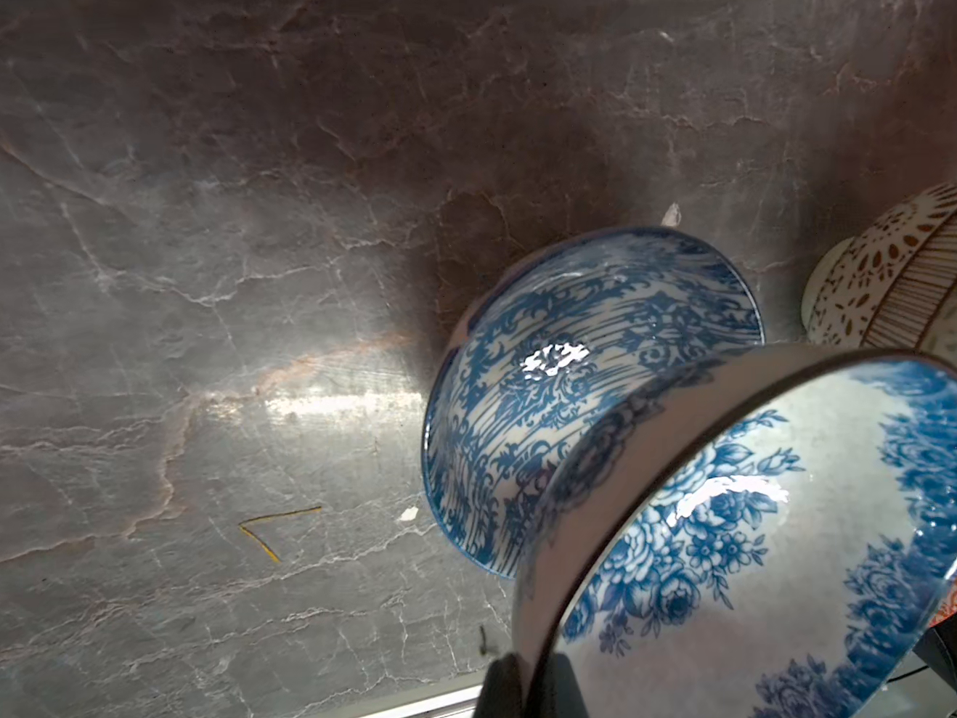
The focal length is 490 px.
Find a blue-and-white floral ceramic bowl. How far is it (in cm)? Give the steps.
Location: (619, 305)
Edges: (428, 498), (704, 242)
Apparent span = sqrt((704 - 428)^2 + (498 - 242)^2) = 376 px
True span ≈ 10.3 cm
Depth = focal length * true span / apparent span = 490 * 10.3 / 376 = 13.4 cm
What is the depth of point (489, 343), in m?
0.127
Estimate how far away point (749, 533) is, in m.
0.153
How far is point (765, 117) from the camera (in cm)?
18.8
